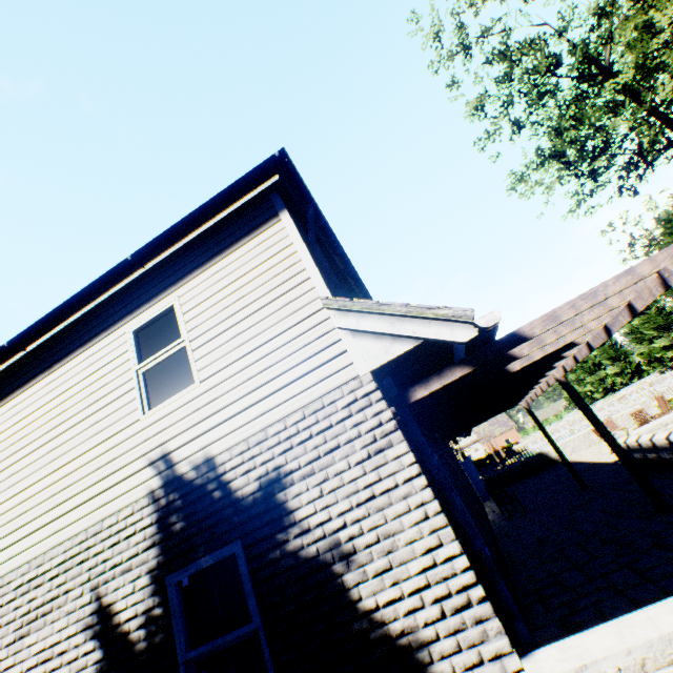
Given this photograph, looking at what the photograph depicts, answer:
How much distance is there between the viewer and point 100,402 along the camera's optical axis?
503 centimetres

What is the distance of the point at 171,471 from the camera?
4215mm

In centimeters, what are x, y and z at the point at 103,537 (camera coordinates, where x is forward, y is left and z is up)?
(425, 294, -254)

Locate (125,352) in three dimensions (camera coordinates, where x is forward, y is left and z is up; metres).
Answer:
(5.18, 3.25, -0.25)

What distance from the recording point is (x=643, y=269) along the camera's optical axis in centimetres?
341

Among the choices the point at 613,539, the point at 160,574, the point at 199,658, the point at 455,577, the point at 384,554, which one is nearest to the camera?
the point at 455,577

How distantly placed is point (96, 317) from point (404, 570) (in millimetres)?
5917

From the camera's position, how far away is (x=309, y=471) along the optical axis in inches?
143

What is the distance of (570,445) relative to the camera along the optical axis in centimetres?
1922

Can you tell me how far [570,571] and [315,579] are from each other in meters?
5.18

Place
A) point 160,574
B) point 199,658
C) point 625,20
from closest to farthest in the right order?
1. point 199,658
2. point 160,574
3. point 625,20

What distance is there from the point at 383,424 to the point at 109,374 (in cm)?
429

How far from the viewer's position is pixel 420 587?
2.96 metres

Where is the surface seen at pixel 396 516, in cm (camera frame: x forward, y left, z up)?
(320, -58, -172)

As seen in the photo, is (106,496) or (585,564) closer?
(106,496)

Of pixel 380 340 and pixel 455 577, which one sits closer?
pixel 455 577

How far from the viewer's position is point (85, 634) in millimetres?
3908

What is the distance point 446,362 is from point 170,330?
17.4 feet

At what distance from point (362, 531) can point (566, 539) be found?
6634 mm

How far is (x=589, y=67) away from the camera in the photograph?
14.8 metres

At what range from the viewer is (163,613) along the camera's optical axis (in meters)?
3.67

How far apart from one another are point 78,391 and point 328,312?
14.1ft

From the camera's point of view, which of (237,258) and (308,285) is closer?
(308,285)
